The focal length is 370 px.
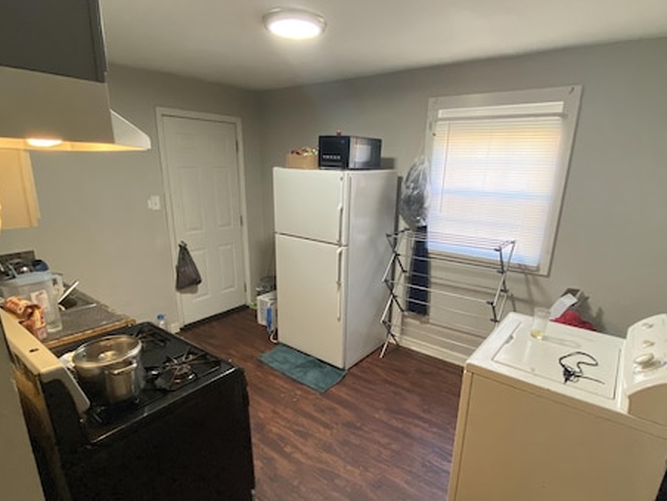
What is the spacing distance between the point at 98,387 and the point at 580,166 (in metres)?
2.78

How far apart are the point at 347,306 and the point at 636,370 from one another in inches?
74.6

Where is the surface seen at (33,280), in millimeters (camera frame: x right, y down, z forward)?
(-1352, 140, 1688)

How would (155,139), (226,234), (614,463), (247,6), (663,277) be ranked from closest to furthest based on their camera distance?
(614,463), (247,6), (663,277), (155,139), (226,234)

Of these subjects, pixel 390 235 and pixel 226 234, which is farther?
pixel 226 234

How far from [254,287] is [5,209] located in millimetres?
2755

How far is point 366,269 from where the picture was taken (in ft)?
9.79

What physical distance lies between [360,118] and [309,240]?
46.2 inches

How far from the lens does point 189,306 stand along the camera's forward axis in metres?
3.71

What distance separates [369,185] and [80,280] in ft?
7.70

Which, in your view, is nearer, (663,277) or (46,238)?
(663,277)

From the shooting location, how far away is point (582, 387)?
1.26 meters

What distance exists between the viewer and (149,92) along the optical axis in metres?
3.13

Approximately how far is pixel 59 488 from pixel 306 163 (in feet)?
7.91

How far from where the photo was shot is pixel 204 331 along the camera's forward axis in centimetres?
368

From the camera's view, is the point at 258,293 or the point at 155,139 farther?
the point at 258,293

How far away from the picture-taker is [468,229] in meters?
2.89

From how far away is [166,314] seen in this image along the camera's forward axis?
3.53m

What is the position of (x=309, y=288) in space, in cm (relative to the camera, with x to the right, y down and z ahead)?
(-20, 32, 303)

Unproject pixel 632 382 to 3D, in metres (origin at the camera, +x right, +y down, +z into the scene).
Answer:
(0.97, 0.43, 1.17)

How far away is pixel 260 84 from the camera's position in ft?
11.9

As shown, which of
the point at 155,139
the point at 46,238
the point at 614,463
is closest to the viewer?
the point at 614,463

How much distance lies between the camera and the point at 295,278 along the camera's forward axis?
3103 millimetres
